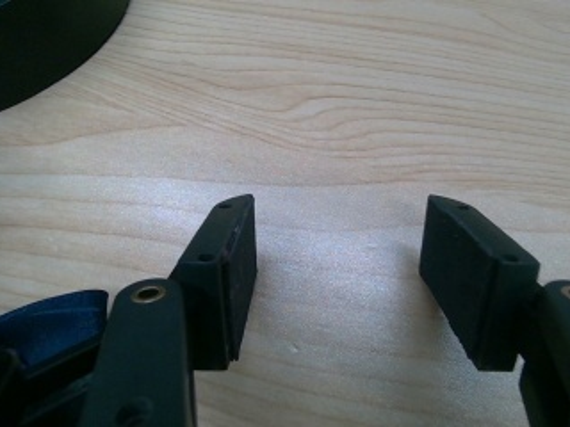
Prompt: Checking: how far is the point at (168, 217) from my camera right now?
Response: 11.9 centimeters

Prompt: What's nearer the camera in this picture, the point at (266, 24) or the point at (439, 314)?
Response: the point at (439, 314)

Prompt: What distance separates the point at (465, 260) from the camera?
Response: 7.5 centimeters

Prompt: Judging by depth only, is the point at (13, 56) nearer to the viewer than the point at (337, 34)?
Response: yes

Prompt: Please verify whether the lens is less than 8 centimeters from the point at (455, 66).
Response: no

